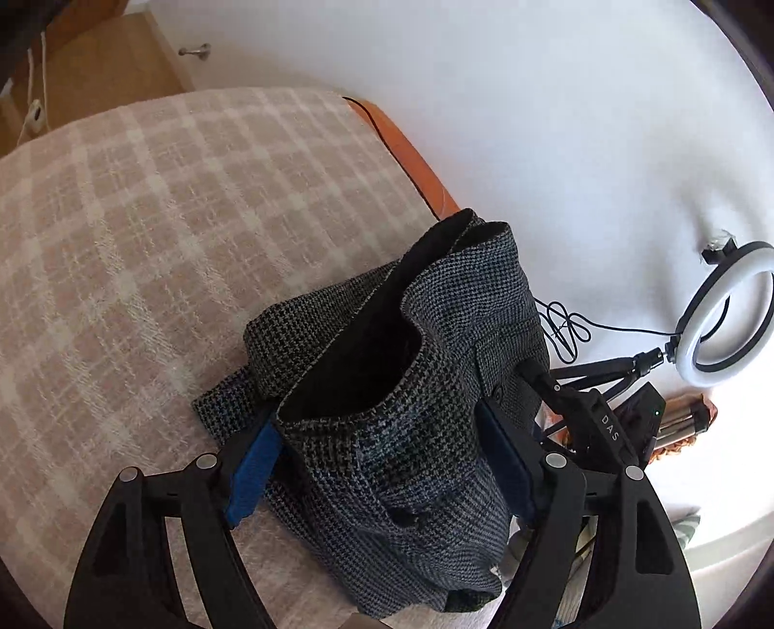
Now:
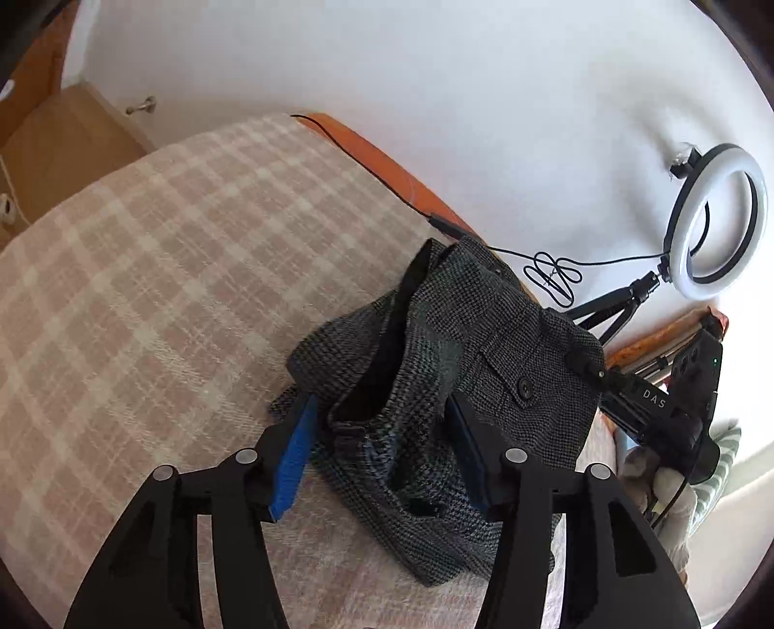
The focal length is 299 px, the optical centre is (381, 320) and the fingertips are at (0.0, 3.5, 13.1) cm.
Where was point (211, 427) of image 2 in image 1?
[171, 409]
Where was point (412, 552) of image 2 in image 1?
[355, 583]
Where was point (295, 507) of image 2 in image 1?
[250, 519]
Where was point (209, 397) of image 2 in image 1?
[176, 375]
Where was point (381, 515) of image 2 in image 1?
[341, 536]
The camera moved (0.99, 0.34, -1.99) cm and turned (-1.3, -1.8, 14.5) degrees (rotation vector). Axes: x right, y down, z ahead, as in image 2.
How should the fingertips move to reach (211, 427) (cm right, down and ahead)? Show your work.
Same point in image 1: (171, 409)
Lens distortion: too large to triangulate
Depth: about 11.9 cm
Right of the camera: about -8.1 cm
Down from the camera: about 5.1 cm
From the fingertips = (right, down, depth) - fingertips = (-8.1, 5.1, 11.9) - (0.0, 3.5, 13.1) = (-8.1, 1.6, -1.2) cm
Is that point where the fingertips would close? no
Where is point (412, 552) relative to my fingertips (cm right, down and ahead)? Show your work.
Same point in image 1: (355, 583)
Lens distortion: too large to triangulate
Depth: about 12.0 cm
Right of the camera: about 1.6 cm
Down from the camera: about 12.0 cm
From the fingertips = (right, down, depth) - fingertips = (1.6, 12.0, 12.0) - (0.0, 3.5, 13.1) = (1.6, 8.5, -1.1) cm
Is that point where the fingertips would close? no
